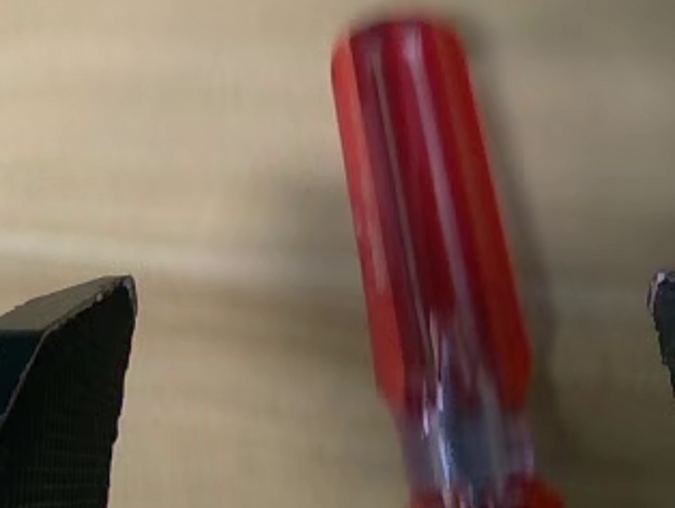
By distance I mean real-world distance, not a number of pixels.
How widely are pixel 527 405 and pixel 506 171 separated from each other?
41mm

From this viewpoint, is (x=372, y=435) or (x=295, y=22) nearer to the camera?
(x=372, y=435)

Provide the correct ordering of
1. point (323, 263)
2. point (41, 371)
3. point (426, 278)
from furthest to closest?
point (323, 263), point (426, 278), point (41, 371)

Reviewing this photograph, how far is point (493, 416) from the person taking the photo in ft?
0.391

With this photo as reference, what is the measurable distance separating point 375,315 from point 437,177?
0.023 meters

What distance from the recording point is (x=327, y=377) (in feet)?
0.464

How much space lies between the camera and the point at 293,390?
0.464 feet

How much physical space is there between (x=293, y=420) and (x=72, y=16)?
0.098m

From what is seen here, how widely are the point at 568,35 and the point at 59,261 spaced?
0.104 m

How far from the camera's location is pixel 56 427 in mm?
76

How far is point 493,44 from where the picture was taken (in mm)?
159

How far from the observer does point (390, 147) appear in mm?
132

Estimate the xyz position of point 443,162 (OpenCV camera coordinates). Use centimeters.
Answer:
(1.6, -1.4, 13.0)

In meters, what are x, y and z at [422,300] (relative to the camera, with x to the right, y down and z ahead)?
(0.012, 0.007, 0.125)

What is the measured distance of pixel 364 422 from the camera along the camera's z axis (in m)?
0.138

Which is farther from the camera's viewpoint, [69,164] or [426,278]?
[69,164]

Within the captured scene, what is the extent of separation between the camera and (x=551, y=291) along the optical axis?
0.466 ft

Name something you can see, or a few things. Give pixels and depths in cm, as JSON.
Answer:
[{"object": "slim screwdriver", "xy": [431, 267], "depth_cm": 12.6}]
